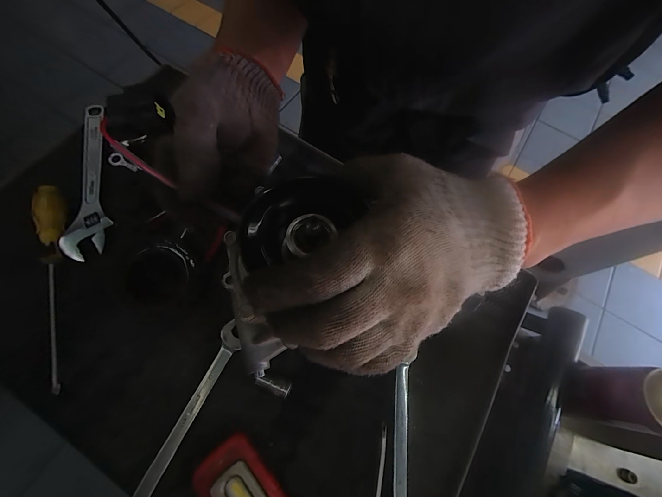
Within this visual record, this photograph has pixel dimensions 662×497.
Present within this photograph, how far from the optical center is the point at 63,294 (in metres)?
0.330

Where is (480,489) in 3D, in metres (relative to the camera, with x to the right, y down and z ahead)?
(0.181, 0.293, 0.349)

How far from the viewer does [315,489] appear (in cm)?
29.1

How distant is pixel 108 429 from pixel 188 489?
0.336ft

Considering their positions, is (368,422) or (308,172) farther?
(308,172)

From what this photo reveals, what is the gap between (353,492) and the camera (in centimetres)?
28.8

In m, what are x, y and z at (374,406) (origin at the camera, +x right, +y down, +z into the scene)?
(0.048, 0.176, 0.319)

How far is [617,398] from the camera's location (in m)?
0.316

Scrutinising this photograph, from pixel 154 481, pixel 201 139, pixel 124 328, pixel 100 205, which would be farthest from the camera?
pixel 100 205

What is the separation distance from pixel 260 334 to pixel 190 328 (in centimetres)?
15.3

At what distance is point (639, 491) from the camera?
1.272 ft

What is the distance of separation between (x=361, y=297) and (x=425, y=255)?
39 millimetres

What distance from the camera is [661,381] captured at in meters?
0.286

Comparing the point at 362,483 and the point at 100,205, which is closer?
the point at 362,483

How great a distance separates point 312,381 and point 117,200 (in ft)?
1.140

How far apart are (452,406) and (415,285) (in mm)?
258

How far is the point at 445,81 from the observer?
0.801 ft

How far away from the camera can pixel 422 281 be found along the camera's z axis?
145 millimetres

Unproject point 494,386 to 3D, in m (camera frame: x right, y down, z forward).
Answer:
(0.190, 0.161, 0.335)

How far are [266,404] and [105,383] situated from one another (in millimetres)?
173

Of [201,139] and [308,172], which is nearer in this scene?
[201,139]

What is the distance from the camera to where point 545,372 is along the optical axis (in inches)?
14.82

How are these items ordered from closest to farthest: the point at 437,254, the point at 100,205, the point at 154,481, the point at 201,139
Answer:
the point at 437,254 < the point at 201,139 < the point at 154,481 < the point at 100,205
